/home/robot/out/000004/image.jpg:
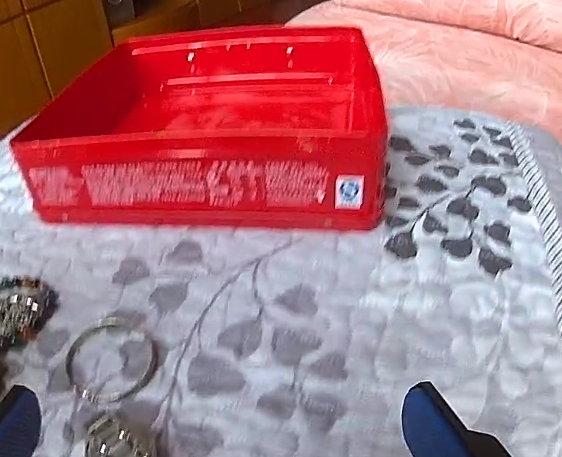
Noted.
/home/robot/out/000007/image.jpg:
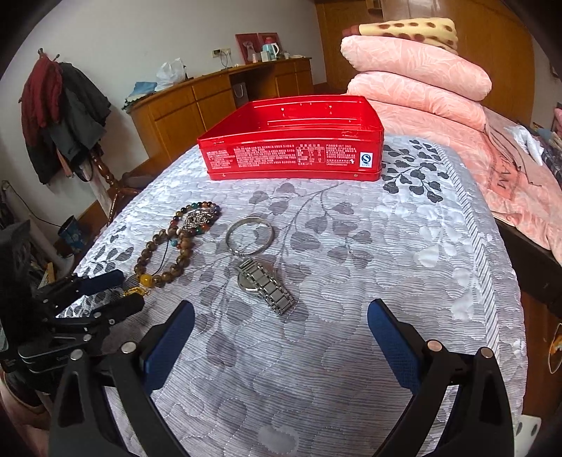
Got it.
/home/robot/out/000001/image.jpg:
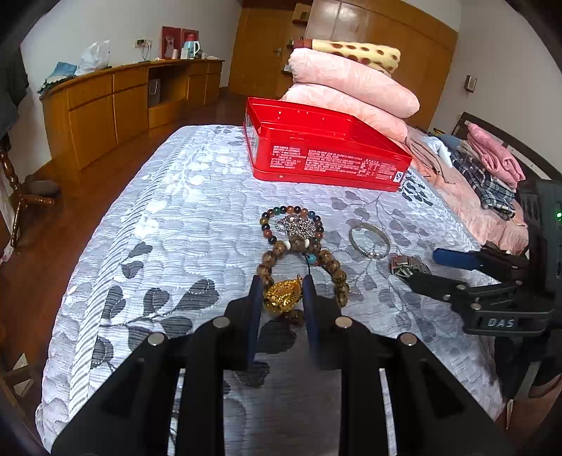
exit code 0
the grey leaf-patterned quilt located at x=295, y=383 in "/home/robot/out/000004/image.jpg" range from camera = 7.8 inches
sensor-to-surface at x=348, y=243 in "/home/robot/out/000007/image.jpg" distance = 7.3 inches
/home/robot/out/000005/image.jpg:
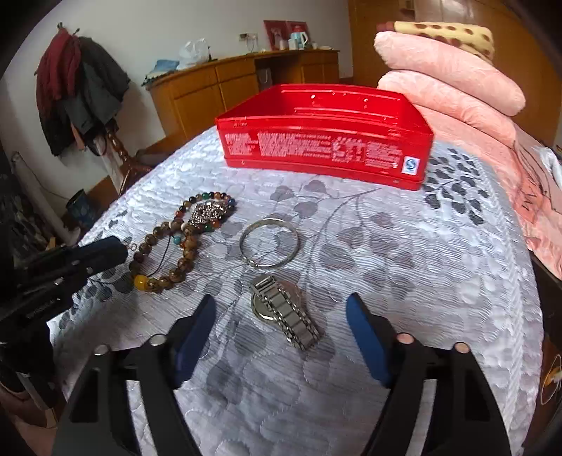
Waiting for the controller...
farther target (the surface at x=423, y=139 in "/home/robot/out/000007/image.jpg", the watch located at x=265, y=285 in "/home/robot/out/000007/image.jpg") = the surface at x=423, y=139 in "/home/robot/out/000007/image.jpg"
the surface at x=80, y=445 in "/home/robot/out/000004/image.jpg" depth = 6.8 inches
